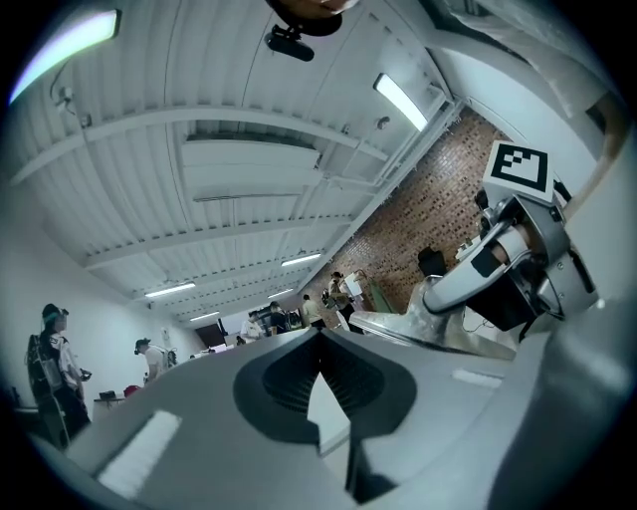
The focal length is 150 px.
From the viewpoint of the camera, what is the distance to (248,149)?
3.898 ft

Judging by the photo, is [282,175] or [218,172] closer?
[218,172]

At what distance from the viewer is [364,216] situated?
11.651 ft

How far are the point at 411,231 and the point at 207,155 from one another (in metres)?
3.334

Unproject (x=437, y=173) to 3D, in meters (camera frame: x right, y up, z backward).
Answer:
(2.082, 1.401, -2.053)

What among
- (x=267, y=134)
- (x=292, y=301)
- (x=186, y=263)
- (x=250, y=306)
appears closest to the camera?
(x=267, y=134)

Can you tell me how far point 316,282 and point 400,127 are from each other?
208.84 inches

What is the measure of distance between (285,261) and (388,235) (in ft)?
8.449

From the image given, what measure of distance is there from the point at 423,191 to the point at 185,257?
4.713 meters

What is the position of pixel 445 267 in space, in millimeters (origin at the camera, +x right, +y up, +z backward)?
(2054, -230, -2015)

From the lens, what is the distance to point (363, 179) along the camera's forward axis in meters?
2.562

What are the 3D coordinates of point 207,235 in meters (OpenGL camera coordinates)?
(-1.818, 0.290, -2.115)

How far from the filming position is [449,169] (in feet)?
6.142

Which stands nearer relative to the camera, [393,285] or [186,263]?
[186,263]

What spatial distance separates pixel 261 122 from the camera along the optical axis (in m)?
1.112

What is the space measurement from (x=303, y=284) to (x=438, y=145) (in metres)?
5.474

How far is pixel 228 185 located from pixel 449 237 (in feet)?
11.153

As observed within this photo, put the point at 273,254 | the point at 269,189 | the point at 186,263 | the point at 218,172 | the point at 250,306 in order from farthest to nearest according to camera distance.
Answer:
the point at 250,306
the point at 273,254
the point at 186,263
the point at 269,189
the point at 218,172

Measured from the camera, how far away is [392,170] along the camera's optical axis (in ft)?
8.712

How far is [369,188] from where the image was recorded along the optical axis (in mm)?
2839

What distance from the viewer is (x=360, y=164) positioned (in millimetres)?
2341

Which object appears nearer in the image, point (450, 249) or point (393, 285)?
point (450, 249)

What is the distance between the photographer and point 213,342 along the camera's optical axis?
164.71 inches
